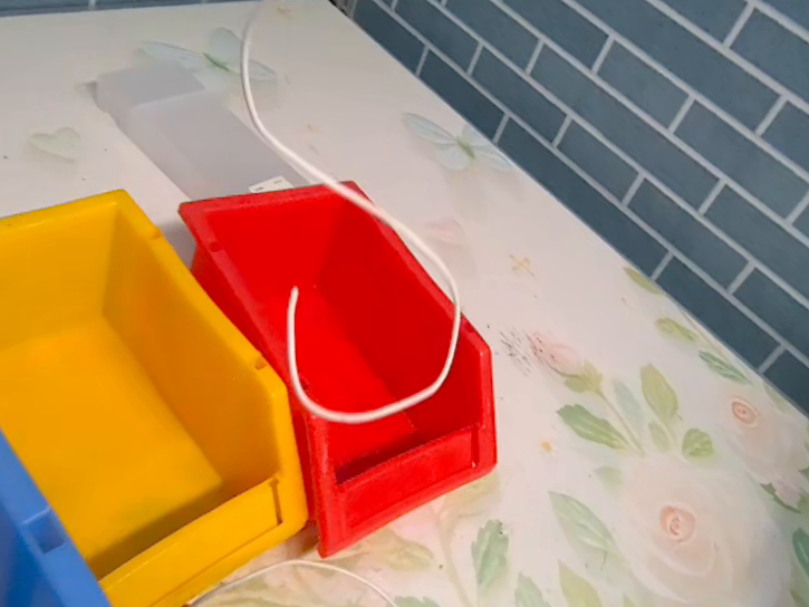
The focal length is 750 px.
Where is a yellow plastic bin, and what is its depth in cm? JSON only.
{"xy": [132, 395], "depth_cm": 39.2}
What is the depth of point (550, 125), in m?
0.747
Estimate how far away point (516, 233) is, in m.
0.630
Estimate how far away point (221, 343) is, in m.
0.344
